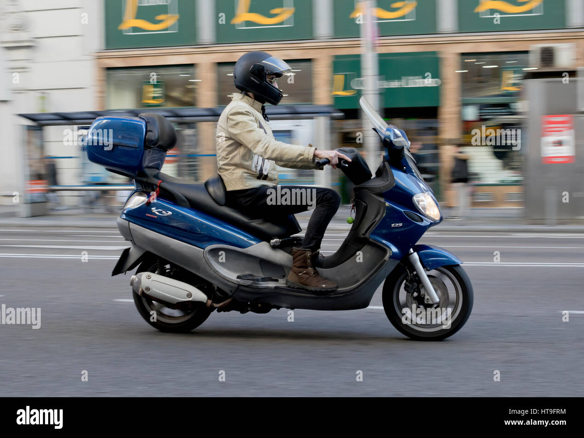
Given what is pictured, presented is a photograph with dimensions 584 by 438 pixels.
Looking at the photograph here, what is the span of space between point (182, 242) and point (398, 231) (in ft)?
4.94

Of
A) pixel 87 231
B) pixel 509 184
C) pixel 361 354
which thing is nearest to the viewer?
pixel 361 354

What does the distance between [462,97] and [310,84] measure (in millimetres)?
3948

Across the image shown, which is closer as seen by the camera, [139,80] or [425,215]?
[425,215]

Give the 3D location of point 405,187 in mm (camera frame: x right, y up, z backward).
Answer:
(741, 205, -4973)

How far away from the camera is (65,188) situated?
715 inches

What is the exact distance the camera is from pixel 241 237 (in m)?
5.23

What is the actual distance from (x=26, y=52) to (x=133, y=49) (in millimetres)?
3415

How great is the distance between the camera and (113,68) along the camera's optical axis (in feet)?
70.4

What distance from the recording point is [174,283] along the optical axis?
5.26 m

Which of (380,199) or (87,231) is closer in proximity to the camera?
(380,199)

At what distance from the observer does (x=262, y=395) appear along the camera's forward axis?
394 cm

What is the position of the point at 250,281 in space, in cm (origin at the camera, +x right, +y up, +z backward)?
(-28, -43, -516)

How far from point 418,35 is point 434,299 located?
614 inches

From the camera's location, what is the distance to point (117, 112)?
1882cm

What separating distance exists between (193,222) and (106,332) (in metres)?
1.08

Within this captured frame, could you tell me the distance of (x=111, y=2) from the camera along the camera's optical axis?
69.9ft

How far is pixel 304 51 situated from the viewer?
65.8 ft

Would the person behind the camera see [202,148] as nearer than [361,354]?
No

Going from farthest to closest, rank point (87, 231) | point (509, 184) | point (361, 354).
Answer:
point (509, 184) > point (87, 231) > point (361, 354)

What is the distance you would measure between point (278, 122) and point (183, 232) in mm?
11997

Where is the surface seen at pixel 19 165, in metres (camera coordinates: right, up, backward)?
(-6.52, 1.29, -18.15)

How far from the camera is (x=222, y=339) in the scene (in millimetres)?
5312
